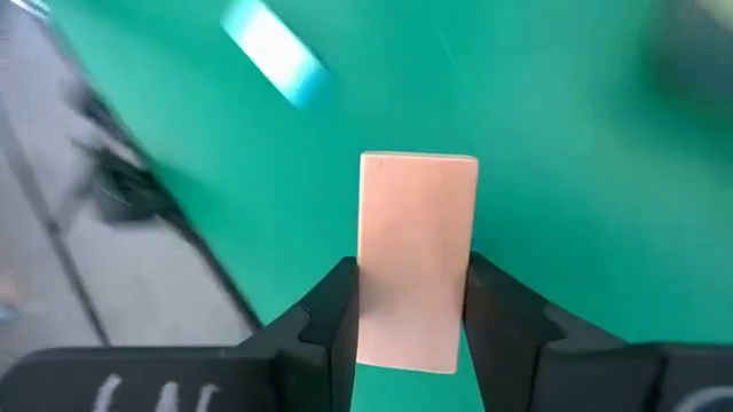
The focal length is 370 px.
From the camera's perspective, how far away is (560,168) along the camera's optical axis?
169 millimetres

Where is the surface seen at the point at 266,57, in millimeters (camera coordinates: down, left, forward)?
(-101, 68, 246)

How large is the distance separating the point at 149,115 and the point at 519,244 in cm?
29.9

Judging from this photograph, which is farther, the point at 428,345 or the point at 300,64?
the point at 300,64

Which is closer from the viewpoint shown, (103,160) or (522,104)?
(522,104)

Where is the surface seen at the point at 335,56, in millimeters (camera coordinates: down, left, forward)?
(-92, 20, 223)

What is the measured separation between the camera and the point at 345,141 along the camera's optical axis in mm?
221

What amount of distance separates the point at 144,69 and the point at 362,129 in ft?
0.71

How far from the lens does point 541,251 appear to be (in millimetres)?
173

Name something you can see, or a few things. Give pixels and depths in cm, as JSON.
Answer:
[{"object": "tan wooden block", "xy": [418, 258], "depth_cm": 9.6}]

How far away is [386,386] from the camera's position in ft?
0.69

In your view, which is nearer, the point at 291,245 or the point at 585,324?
the point at 585,324

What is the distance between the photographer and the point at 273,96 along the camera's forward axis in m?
0.24

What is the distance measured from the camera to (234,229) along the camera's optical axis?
263mm

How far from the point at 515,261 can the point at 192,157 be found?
238 mm

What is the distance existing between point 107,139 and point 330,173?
24.3 cm

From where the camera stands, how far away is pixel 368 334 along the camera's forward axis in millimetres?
102

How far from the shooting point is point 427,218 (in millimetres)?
94
